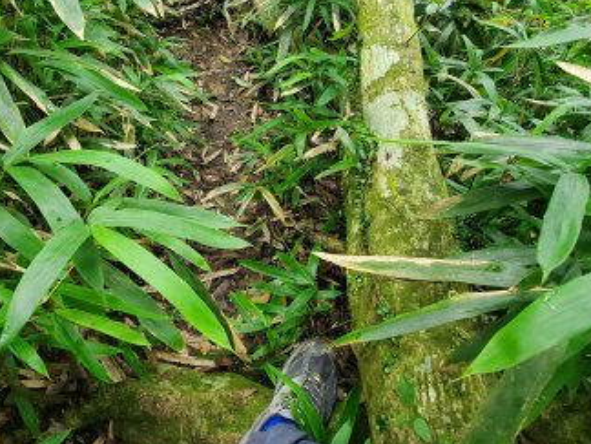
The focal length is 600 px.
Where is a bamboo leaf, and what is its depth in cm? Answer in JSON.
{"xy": [433, 269], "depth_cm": 60.7}
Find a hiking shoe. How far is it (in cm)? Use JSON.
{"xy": [307, 379], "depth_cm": 93.6}
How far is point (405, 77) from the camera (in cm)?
106.4
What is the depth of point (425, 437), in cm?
72.0
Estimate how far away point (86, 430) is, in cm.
92.8
